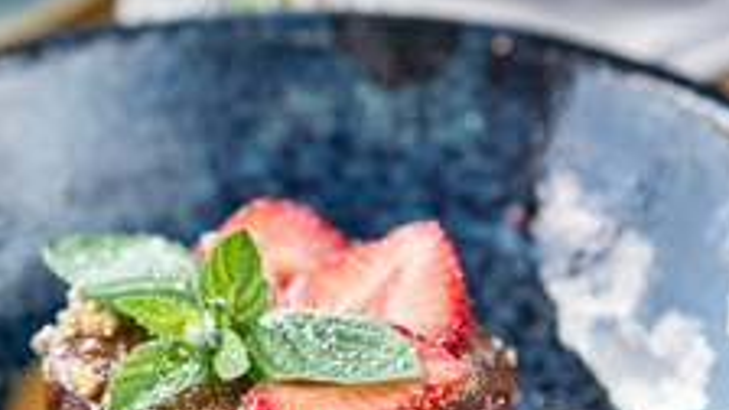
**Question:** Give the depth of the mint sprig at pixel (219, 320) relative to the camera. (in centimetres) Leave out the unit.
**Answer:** 44.7

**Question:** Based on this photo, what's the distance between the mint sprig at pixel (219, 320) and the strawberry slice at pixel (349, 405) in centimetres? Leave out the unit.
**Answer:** 2.6

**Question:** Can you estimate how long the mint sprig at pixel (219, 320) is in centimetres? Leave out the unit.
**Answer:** 6.1

